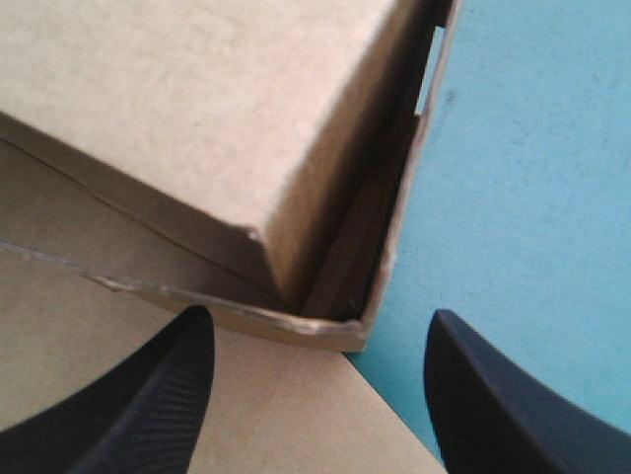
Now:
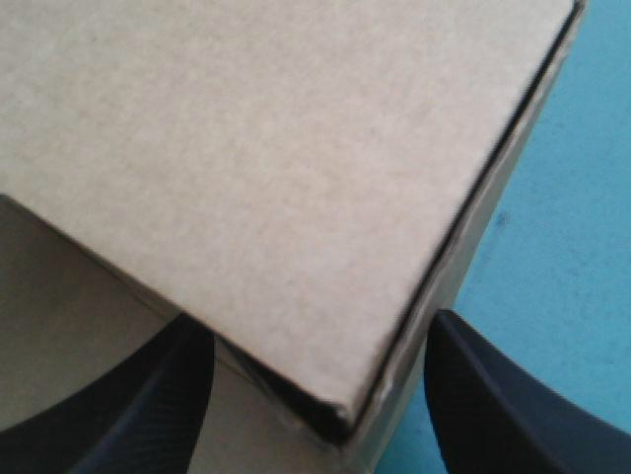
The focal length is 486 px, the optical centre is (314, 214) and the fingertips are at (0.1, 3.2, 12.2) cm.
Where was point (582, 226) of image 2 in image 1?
[526, 98]
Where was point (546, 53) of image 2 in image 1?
out of view
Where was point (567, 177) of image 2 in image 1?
[513, 50]
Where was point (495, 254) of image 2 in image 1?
[444, 131]
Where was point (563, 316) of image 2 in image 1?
[507, 184]
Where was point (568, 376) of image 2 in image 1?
[510, 237]
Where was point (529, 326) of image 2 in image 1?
[476, 196]
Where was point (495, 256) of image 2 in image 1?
[444, 132]
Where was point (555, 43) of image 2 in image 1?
out of view
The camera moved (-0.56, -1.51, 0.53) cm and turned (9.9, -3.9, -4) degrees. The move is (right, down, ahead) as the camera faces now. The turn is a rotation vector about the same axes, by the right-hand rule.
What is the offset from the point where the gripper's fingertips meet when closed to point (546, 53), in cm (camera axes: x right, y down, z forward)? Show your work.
Same point in image 1: out of view, so can't triangulate
Depth by eye ≈ 10.4 cm
Right of the camera = (x - centre x) · depth / focal length = (546 - 314) · 10.4 / 486 = 5.0 cm
Down from the camera = (y - centre y) · depth / focal length = (53 - 214) · 10.4 / 486 = -3.4 cm
Offset = (right, down, depth) - fingertips = (5.0, -3.4, 10.4) - (0.1, 3.2, 12.2) = (4.9, -6.6, -1.8) cm
Between the fingers? no
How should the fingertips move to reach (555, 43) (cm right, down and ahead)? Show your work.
Same point in image 1: out of view, so can't triangulate
Depth by eye ≈ 10.5 cm
Right of the camera = (x - centre x) · depth / focal length = (555 - 314) · 10.5 / 486 = 5.2 cm
Down from the camera = (y - centre y) · depth / focal length = (43 - 214) · 10.5 / 486 = -3.7 cm
Offset = (right, down, depth) - fingertips = (5.2, -3.7, 10.5) - (0.1, 3.2, 12.2) = (5.1, -6.9, -1.7) cm
Between the fingers? no
